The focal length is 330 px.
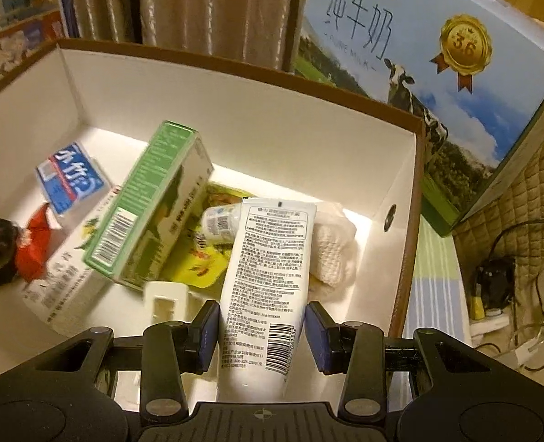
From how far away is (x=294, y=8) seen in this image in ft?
3.378

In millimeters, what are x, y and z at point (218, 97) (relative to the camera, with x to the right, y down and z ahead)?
(-41, -96, 250)

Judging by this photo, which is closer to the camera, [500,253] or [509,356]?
[509,356]

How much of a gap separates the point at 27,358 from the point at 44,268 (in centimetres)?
7.4

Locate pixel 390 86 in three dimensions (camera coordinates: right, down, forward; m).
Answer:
(0.109, -0.123, 0.282)

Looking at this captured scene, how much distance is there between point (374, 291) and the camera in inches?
7.53

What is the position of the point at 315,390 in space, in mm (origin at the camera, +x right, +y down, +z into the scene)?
(31, 115, 211)

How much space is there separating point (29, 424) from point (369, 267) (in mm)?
226

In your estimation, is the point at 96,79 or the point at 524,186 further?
the point at 524,186

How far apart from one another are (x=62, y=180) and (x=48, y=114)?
0.303ft

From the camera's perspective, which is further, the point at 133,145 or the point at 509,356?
the point at 509,356

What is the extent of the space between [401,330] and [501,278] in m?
0.627

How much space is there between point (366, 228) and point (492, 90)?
0.158 m

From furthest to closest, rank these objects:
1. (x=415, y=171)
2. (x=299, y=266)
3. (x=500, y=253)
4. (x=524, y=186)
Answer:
(x=500, y=253) > (x=524, y=186) > (x=415, y=171) > (x=299, y=266)

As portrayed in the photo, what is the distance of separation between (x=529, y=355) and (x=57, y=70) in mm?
743

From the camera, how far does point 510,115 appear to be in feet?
0.617

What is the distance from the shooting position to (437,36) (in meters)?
0.213

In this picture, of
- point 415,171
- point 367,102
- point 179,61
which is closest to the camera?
point 415,171

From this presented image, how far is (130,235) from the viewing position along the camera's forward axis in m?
0.199

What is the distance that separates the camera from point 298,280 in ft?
0.495

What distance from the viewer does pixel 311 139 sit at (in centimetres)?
25.1

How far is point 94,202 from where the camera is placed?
254 millimetres

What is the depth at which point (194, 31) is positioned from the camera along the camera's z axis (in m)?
1.194
